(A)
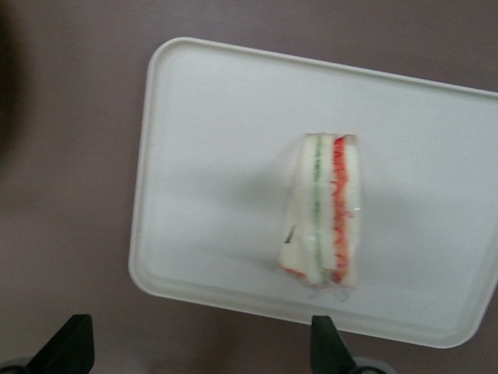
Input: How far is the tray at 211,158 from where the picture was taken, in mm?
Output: 372 millimeters.
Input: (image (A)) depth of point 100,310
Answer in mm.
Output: 419 millimeters.
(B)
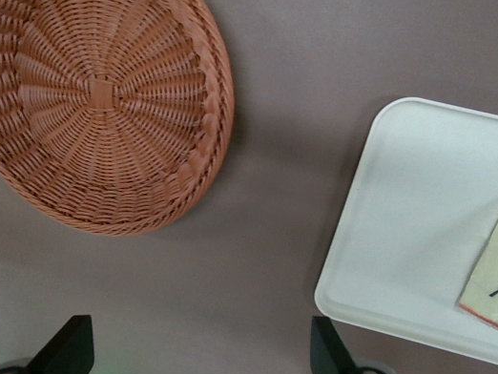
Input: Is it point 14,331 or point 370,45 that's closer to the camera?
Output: Point 370,45.
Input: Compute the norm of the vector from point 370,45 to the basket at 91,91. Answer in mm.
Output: 286 millimeters.
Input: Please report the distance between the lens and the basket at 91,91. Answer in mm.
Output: 391 millimeters.
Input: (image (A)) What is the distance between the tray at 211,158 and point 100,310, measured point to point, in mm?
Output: 224 millimeters.
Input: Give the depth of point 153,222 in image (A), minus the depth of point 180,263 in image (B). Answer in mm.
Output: -75 millimeters.
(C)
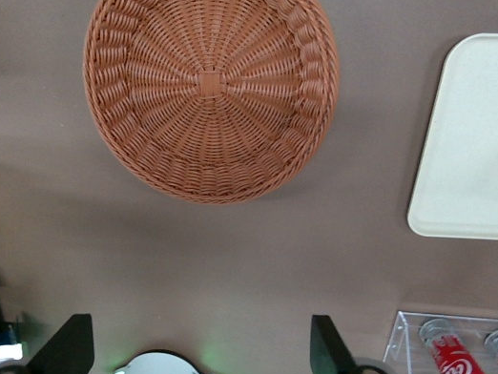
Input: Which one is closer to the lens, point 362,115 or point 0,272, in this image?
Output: Point 362,115.
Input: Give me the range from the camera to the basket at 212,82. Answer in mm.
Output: 459 millimeters.
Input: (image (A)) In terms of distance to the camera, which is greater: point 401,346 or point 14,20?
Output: Point 401,346.
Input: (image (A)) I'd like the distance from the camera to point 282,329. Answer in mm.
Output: 417 millimeters.
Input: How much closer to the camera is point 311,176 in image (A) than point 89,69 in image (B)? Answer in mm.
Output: 51 millimeters.
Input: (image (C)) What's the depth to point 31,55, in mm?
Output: 472 millimeters.
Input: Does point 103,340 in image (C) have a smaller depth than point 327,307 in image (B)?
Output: No.
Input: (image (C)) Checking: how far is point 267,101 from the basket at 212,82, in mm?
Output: 72 millimeters.
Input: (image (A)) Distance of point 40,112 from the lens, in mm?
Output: 365 millimeters.
